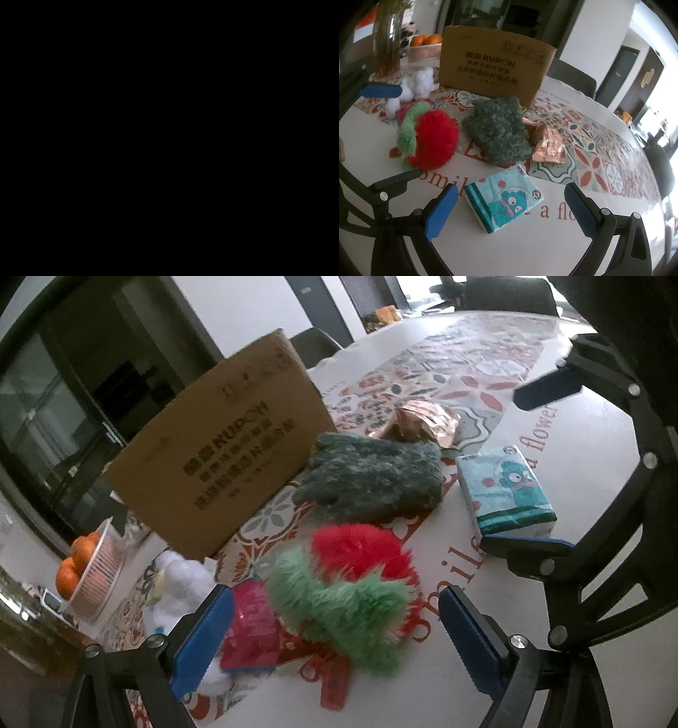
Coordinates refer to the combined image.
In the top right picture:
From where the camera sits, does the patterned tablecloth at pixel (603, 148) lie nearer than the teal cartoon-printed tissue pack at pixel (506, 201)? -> Nope
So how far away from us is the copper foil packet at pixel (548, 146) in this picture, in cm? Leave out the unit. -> 19.1
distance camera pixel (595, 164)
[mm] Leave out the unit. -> 237
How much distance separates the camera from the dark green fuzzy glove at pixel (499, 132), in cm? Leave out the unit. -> 17.8
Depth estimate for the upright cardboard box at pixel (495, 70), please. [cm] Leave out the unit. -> 22.8
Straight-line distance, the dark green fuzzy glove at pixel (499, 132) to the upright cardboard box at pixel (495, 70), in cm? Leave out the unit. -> 14.2
